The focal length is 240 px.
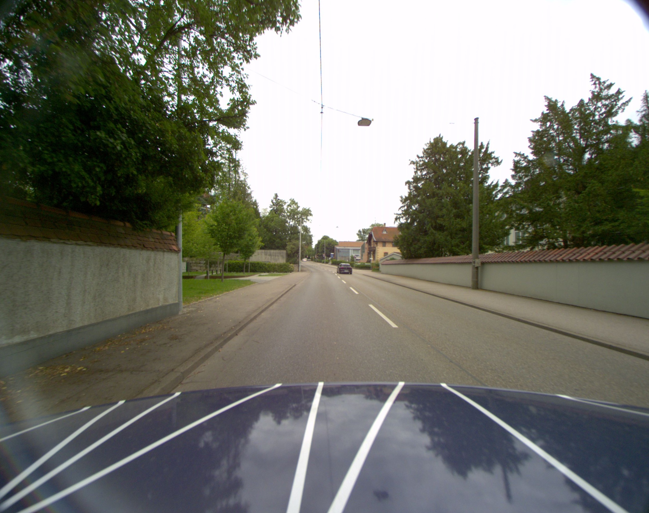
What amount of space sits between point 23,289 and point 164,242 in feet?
9.96

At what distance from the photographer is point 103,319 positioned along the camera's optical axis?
13.7ft

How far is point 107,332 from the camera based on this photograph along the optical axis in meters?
4.19

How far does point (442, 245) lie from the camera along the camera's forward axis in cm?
1918

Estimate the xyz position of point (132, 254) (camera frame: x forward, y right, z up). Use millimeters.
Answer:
(4749, -3870, 41)

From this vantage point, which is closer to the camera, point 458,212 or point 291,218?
point 458,212

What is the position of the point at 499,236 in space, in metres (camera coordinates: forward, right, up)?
(18.21, 13.22, 1.49)

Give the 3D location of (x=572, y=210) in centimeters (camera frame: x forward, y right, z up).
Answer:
(889, 910, 168)

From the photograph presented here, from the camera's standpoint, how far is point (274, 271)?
34497 millimetres

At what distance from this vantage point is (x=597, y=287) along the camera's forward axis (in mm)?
7353

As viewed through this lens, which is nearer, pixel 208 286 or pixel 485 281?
pixel 485 281

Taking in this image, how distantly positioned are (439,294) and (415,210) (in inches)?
655

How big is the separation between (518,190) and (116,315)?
15.1m

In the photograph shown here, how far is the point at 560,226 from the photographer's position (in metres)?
9.12

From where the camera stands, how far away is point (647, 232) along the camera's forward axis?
7.49m

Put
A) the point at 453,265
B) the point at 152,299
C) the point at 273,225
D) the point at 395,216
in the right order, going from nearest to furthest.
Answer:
the point at 152,299
the point at 453,265
the point at 395,216
the point at 273,225

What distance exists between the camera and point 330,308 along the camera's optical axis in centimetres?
872

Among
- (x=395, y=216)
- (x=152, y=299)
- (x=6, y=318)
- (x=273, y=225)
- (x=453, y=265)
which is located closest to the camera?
(x=6, y=318)

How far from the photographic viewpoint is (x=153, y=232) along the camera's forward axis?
15.6ft

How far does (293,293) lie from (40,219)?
1012 centimetres

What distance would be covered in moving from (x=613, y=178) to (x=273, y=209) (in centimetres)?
6535

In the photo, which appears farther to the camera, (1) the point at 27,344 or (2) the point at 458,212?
(2) the point at 458,212

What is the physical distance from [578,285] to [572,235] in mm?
2483
